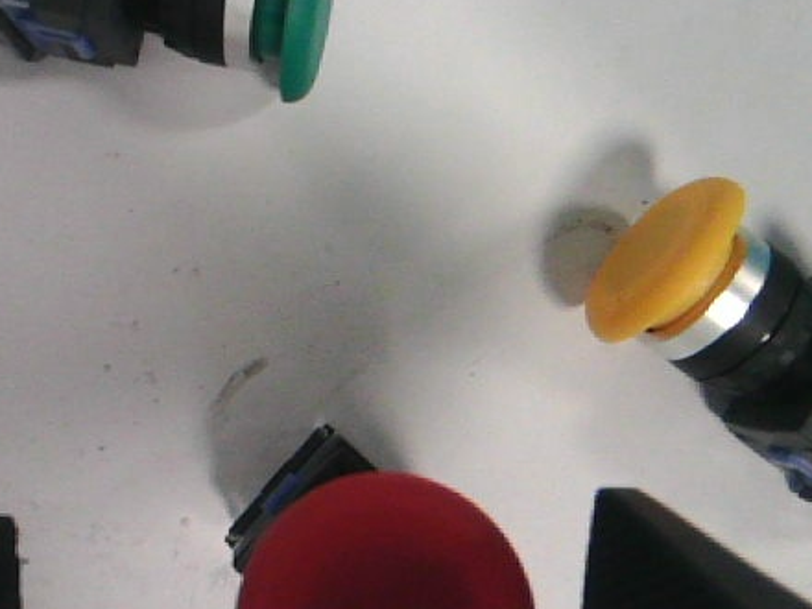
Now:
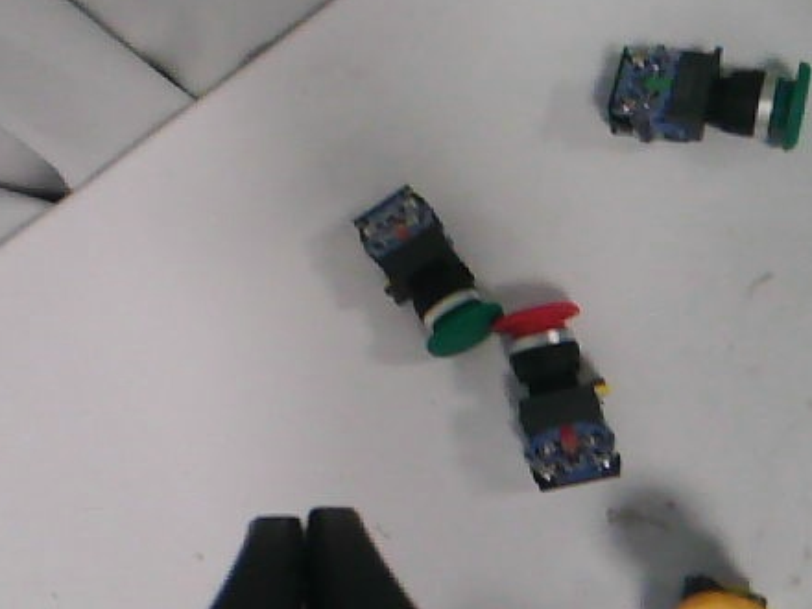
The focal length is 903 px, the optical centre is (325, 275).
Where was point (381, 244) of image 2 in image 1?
out of view
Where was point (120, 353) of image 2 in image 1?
out of view
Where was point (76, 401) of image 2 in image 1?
out of view
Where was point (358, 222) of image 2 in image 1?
out of view
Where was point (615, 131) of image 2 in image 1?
out of view
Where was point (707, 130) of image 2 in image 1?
[146, 41]
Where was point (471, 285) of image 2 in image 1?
out of view
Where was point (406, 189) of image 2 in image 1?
out of view
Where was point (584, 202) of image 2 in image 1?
out of view
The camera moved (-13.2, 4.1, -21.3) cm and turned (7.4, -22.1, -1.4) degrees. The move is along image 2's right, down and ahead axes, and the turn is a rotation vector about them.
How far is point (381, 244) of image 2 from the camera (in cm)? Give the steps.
In image 1: out of view, so can't triangulate
Depth ~ 42.2 cm
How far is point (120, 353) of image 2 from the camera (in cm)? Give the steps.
In image 1: out of view, so can't triangulate
Depth ~ 49.1 cm
